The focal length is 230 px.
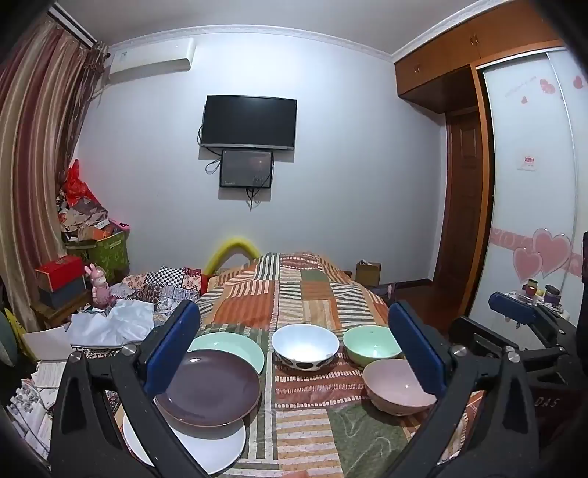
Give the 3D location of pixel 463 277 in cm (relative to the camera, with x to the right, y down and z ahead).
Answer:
(170.1, 40.1, 178.0)

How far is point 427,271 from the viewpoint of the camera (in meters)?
2.34

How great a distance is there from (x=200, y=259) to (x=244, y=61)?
1760 mm

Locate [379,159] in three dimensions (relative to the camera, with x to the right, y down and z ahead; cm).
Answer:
(78.4, -72.2, 191.3)

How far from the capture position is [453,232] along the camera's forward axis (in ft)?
6.48

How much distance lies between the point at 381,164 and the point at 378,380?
6.422 ft

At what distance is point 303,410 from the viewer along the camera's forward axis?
0.977 feet

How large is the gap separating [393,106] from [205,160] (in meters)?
1.85

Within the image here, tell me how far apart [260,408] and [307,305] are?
0.45m

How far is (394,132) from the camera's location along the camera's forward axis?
1.89 metres

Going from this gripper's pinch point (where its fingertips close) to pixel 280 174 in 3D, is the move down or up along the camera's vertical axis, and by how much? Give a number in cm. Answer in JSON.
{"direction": "up", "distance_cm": 53.6}

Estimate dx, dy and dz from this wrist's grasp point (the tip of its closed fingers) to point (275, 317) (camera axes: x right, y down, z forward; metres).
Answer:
(-0.058, 0.202, 0.507)

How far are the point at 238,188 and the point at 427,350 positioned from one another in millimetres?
1727

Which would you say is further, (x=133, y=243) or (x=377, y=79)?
(x=377, y=79)

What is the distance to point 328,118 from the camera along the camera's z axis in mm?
1741

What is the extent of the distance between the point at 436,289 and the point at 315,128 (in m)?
2.14

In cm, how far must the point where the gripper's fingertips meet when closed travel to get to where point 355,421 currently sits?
31.2

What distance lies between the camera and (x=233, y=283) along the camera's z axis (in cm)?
87.4

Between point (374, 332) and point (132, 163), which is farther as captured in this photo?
point (132, 163)

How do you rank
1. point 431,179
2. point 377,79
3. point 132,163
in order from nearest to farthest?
point 132,163 < point 377,79 < point 431,179

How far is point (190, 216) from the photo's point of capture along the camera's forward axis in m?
1.67

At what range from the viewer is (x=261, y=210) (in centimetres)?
178.8

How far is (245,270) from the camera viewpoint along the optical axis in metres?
0.96

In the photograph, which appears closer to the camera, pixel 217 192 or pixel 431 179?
pixel 217 192

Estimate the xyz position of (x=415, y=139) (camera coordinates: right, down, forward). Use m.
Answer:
(1.256, -1.022, 1.959)

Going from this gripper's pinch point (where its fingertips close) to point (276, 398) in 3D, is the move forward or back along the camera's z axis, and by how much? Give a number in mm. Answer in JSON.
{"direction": "forward", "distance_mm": 189}

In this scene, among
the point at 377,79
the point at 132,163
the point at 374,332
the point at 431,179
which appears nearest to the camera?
the point at 374,332
